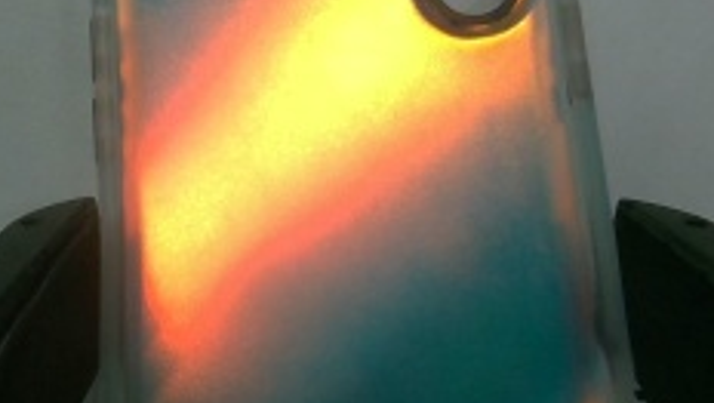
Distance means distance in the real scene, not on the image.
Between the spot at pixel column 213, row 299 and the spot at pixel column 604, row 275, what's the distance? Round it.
5 cm.
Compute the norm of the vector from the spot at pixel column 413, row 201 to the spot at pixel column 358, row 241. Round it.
1 cm.
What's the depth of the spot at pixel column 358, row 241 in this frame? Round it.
9 cm.
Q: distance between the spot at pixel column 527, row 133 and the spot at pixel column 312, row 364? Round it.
4 cm.
